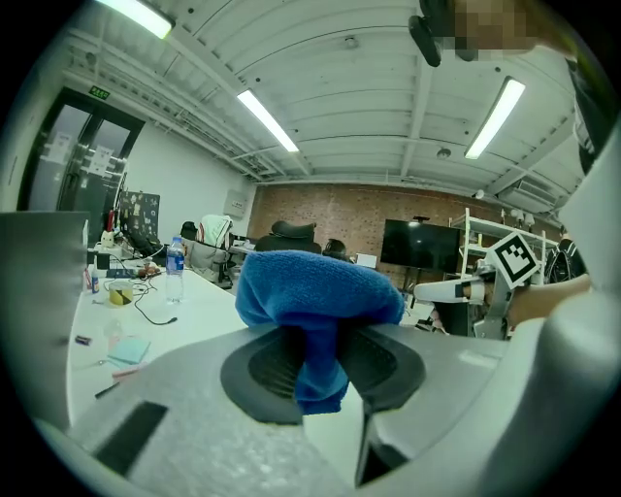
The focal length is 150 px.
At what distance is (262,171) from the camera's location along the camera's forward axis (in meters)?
3.365

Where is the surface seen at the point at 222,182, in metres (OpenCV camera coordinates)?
(-2.183, -1.504, 2.975)

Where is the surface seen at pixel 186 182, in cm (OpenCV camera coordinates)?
(-256.4, -127.3, 224.3)

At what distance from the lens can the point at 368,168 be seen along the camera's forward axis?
9.219 feet

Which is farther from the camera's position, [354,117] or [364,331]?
[354,117]

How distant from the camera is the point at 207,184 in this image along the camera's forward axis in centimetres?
265.3

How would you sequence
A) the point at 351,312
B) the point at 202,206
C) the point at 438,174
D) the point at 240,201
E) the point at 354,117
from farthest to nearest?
the point at 240,201 > the point at 202,206 > the point at 438,174 > the point at 354,117 > the point at 351,312

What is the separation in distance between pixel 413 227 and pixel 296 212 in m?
2.392

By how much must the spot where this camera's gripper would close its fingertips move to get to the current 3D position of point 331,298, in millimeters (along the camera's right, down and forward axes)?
(1, -24, -31)

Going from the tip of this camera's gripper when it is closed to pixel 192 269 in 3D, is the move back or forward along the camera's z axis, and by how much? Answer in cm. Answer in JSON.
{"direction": "forward", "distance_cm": 121.7}

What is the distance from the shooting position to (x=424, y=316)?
7.120ft

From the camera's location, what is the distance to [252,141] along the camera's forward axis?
91.66 inches

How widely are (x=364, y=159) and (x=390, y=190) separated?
31.77 inches

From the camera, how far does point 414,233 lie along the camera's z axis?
2077 mm

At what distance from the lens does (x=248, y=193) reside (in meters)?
3.696

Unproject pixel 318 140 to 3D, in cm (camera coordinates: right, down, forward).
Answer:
(5.6, -174.7, 212.9)

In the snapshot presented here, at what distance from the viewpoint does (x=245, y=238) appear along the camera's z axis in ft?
11.038

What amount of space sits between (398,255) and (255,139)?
10.768 feet

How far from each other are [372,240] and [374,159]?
1.569m

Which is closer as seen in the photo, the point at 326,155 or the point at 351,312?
the point at 351,312

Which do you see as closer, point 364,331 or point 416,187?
point 364,331

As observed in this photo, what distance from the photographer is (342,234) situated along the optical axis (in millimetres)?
2916

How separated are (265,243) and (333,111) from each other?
1.963 metres

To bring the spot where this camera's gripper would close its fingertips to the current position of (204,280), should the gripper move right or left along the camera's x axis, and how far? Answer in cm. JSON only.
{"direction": "left", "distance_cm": 60.7}

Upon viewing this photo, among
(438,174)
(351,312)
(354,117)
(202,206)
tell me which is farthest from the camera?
(202,206)

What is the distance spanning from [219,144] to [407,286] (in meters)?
4.496

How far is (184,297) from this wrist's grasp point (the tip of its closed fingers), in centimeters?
61.6
